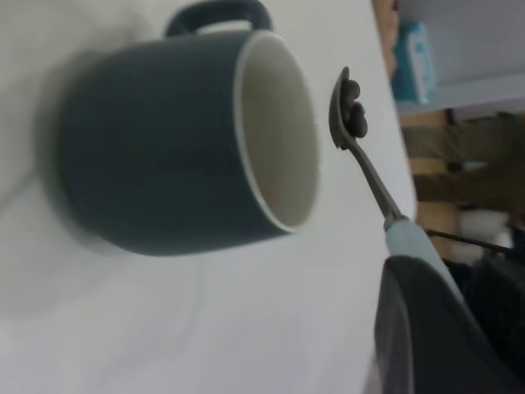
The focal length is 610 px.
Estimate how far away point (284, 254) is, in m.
0.443
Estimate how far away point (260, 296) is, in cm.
40.4
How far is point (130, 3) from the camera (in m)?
0.322
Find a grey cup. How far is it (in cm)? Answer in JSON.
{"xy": [158, 146], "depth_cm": 22.6}
